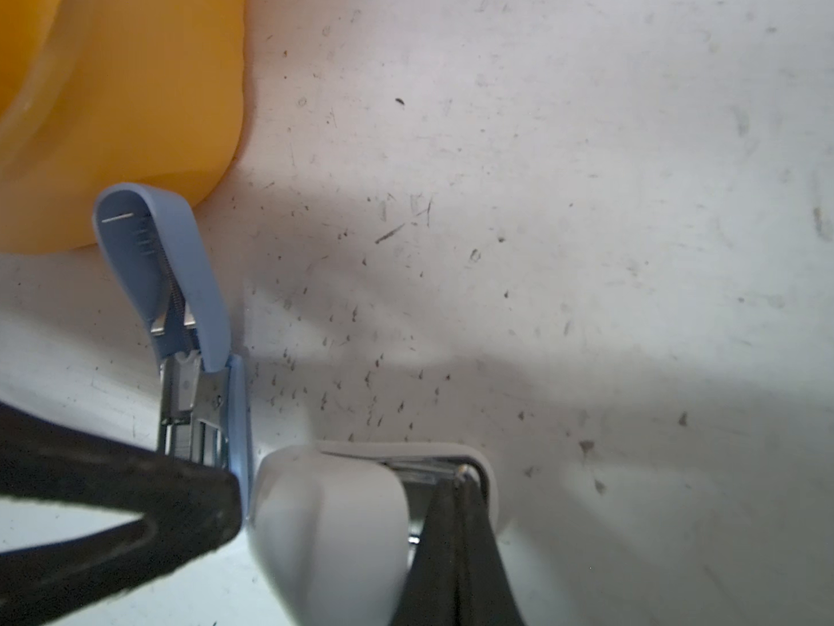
Suppose the white stapler seen at (325, 512) is moved to where the blue stapler seen at (147, 250) now sits. Which way does it go in the image, right or left?
Options: left | right
left

Is the blue stapler seen at (147, 250) most distant from the right or left edge of the photo?
Options: left | right
right

Scanning the photo bottom row first and moving up, which gets encountered later, the blue stapler seen at (147, 250) or the white stapler seen at (325, 512)?
Options: the blue stapler | the white stapler
the blue stapler

In a depth map where nearer surfaces are rendered brighter, which of the blue stapler seen at (147, 250) or the white stapler seen at (325, 512) would appear brighter?
Options: the blue stapler | the white stapler
the white stapler

